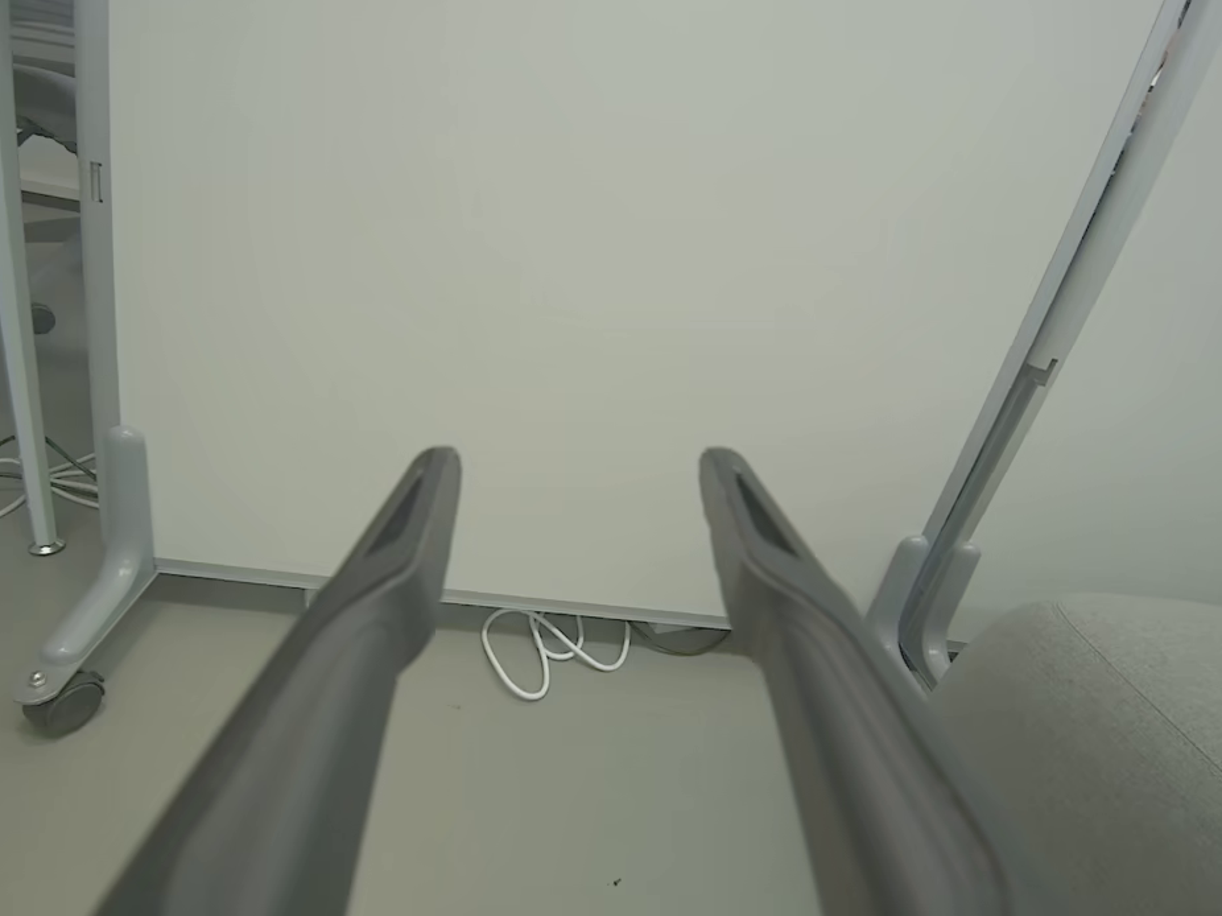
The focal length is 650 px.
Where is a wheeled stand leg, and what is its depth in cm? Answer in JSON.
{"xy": [61, 693], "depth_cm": 58.9}
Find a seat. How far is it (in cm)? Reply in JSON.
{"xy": [1205, 742], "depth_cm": 42.1}
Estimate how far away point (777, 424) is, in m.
0.754
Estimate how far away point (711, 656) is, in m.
0.904
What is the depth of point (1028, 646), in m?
0.560
